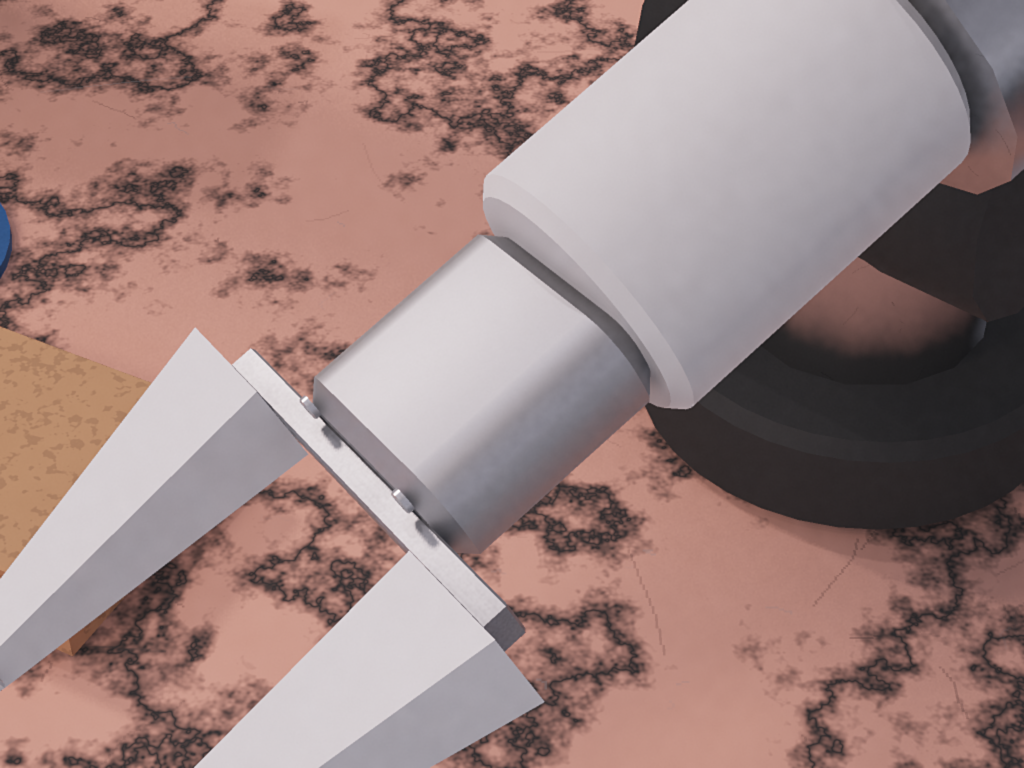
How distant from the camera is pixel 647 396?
1.144 feet

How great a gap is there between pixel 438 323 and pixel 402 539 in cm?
4.3

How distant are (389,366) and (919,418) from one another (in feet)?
0.756

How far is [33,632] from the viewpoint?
365mm

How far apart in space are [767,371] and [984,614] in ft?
0.300

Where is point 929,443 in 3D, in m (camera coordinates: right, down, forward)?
(0.116, 0.017, 0.533)

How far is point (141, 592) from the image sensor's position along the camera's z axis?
53.8 centimetres

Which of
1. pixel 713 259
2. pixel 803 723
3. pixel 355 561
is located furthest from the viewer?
pixel 355 561

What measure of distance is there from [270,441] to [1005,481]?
263mm

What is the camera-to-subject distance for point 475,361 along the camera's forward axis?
0.347 metres

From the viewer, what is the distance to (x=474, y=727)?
0.322 metres

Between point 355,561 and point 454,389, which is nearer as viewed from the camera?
point 454,389

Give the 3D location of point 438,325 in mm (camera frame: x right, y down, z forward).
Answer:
(-14, -11, 356)

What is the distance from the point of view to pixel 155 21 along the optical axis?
2.494 feet

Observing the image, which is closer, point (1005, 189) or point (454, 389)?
point (454, 389)

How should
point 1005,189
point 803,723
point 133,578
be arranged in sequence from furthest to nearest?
point 803,723 > point 1005,189 > point 133,578

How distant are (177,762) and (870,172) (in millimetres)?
252

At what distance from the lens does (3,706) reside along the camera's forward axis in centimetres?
50.9

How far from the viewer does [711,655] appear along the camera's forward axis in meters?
0.521

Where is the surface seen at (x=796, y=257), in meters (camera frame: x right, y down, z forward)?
(0.052, -0.023, 0.347)

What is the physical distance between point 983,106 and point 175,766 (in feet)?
0.883

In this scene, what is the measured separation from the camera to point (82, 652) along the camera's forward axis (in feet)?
1.713
